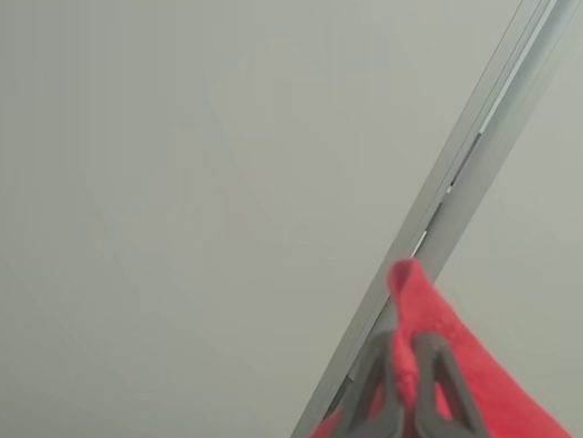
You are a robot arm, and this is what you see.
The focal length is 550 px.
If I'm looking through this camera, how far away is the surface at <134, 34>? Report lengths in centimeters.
About 55.2 centimetres.
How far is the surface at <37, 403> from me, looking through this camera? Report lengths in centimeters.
About 64.2 centimetres.
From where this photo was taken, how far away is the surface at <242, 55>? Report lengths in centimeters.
About 56.3 centimetres.
